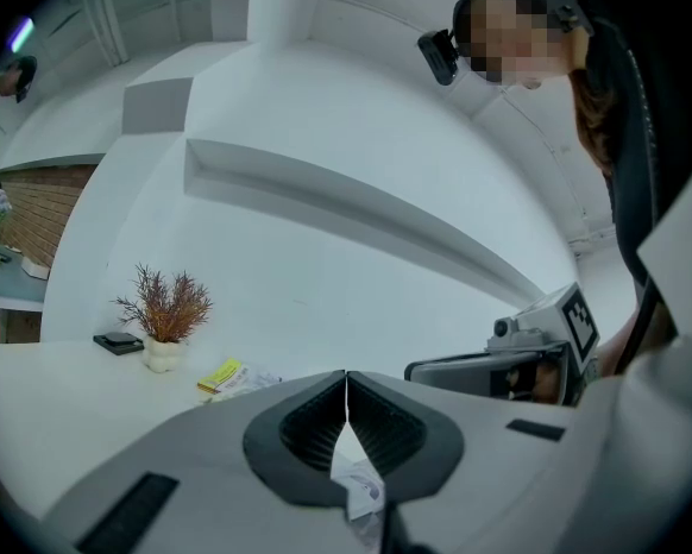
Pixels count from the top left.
What's the distance to the point at [325, 339] from the camera position? No need to be exact. Spell it out.
Answer: sixty centimetres
Please compute the straight-line distance between the point at [411, 181] and the point at [446, 289]. No need to be exact. Spell it out.
Answer: fifty-two centimetres
In this image, is the point at [446, 289] over 200 centimetres away from the camera?
Answer: no
Please estimate how far the point at [325, 339] lies from the point at [469, 303]. No need to be exact. Spell it out.
Answer: seventy-six centimetres
The point at [469, 303] vs the point at [492, 360], which is nearer the lens?
Answer: the point at [492, 360]
Could you tell me how far apart the point at [492, 360] and the point at [417, 262] really are? No need to be exact. Spell it out.
Answer: seventy-three centimetres
Of the point at [417, 262] and the point at [411, 181], which one is farther from the camera?
Answer: the point at [417, 262]
